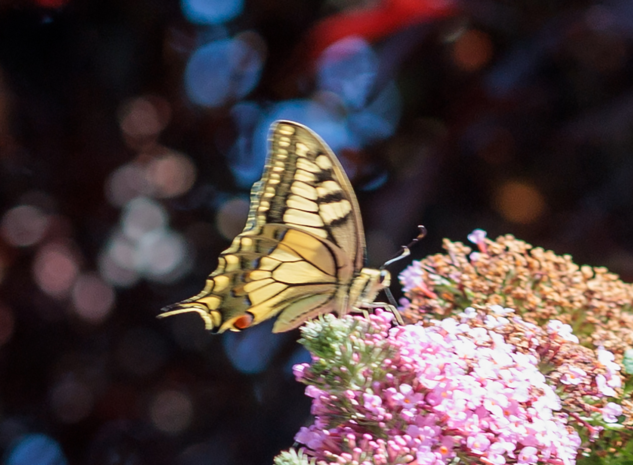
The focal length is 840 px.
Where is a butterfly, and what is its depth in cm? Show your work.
Pixel: (291, 244)
Endpoints: (240, 330), (333, 153)
Span in the image = √((333 - 240)² + (330 - 153)²) = 200 px
Real span ≈ 3.9 cm
Depth = focal length × real span / span in the image = 840 × 3.9 / 200 = 16.4 cm
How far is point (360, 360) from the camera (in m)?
0.123
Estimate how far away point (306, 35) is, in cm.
23.8
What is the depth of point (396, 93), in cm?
24.5
